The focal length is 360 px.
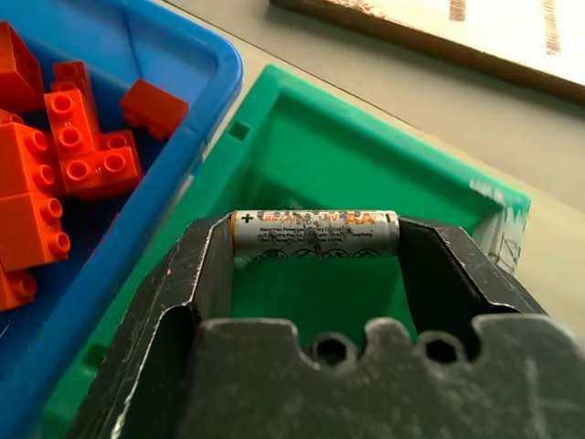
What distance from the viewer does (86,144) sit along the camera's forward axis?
0.155 meters

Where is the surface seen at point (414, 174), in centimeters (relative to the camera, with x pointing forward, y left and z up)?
(13.8, -4.9, 1.7)

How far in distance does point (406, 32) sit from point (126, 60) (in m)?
0.175

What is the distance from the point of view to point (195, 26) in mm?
154

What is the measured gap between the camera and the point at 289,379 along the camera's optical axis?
0.167ft

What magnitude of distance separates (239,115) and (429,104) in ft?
0.530

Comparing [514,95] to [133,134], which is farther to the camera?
[514,95]

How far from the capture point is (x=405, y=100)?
238mm

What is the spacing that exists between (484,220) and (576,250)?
13.6 centimetres

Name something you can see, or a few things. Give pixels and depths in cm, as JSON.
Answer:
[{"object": "battery", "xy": [315, 234], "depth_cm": 10.0}, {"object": "green bin", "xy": [384, 156], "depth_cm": 13.7}]

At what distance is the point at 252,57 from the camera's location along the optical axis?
227 mm

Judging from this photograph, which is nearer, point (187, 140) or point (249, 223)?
point (249, 223)

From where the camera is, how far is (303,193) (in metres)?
0.161

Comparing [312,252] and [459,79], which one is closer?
[312,252]

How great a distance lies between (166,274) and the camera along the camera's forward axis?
0.216 feet

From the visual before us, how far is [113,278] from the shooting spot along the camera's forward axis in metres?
0.119

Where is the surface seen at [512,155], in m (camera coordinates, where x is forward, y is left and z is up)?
(0.239, -0.151, 0.042)
